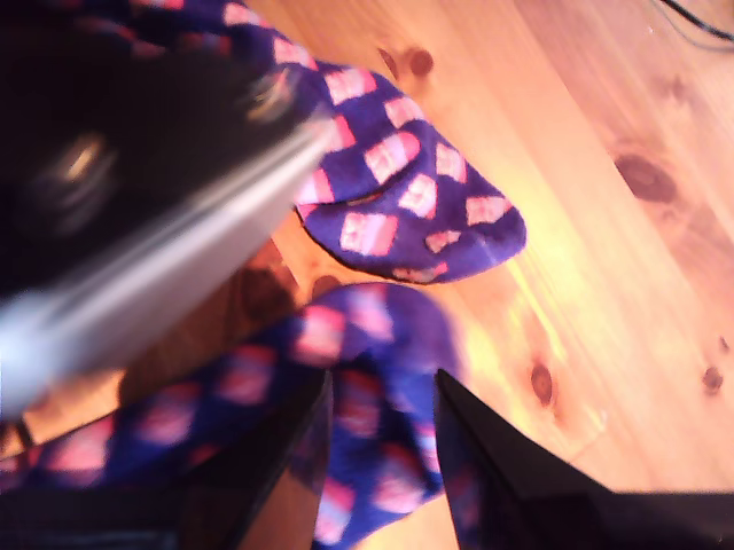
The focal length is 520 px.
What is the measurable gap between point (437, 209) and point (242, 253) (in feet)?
0.43

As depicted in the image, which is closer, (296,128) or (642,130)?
(296,128)

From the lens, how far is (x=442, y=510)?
0.21m

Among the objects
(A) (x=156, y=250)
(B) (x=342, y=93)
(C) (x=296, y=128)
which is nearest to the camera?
(A) (x=156, y=250)

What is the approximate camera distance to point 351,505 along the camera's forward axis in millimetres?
183

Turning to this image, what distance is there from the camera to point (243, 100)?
8.1 centimetres

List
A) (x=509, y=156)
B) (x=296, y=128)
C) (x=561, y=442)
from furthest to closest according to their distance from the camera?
(x=509, y=156), (x=561, y=442), (x=296, y=128)

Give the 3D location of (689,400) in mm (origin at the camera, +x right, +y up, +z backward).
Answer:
(157, -63, -261)

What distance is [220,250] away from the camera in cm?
7.4

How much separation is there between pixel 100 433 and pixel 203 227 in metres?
0.15

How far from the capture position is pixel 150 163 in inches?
2.53

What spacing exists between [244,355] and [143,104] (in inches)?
5.52

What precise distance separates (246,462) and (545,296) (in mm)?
196

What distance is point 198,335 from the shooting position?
199mm

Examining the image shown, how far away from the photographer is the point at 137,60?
73 mm

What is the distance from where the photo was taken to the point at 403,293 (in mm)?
220

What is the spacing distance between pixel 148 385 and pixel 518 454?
0.482ft

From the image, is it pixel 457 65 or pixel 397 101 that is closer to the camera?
pixel 397 101

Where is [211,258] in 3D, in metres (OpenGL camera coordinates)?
(-0.023, 0.002, -0.073)

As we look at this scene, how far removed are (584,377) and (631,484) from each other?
0.05 metres

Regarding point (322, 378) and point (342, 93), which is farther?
point (342, 93)

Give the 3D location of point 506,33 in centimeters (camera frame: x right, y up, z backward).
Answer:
(7.2, 13.2, -28.6)

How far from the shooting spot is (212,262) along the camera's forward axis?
74 mm
